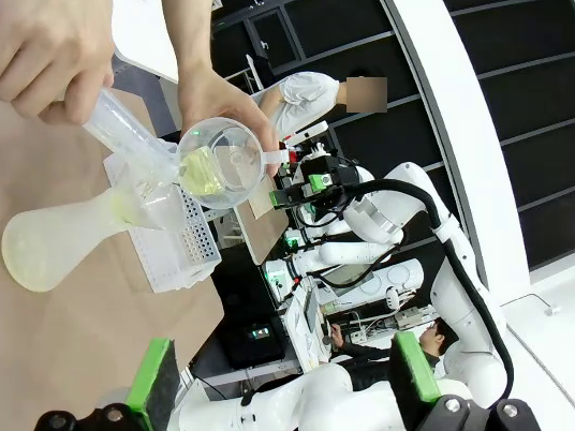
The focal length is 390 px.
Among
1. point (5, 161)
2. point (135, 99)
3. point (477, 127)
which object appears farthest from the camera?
point (477, 127)

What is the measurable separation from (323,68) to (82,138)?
4.303 metres

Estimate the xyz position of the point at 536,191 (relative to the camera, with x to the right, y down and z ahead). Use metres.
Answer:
(2.998, -0.331, 3.999)

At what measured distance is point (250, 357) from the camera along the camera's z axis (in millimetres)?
2786

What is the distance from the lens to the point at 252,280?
193.9cm

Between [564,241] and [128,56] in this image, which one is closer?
[128,56]

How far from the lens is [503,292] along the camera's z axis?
13.378 ft

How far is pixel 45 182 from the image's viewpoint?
0.484 meters

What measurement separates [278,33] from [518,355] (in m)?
4.500

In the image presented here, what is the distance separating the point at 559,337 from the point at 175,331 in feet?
12.401

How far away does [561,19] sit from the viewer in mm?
3573

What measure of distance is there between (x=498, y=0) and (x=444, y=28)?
2.987 feet

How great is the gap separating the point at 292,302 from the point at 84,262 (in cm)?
159.1

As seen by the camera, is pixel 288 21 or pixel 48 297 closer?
pixel 48 297

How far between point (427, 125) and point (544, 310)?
2.540 metres

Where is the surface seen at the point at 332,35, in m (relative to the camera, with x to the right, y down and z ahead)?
(0.545, -2.212, 4.405)

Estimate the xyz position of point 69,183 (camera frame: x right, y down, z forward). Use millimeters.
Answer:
(-340, -53, 539)

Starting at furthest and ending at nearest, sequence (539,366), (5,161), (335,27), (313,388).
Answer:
(335,27) → (539,366) → (313,388) → (5,161)

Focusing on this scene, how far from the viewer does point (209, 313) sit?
34.21 inches

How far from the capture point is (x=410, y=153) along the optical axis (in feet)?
14.759

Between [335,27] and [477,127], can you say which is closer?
[477,127]

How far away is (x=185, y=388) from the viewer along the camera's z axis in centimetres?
85.5

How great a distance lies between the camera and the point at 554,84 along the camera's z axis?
374.7 cm
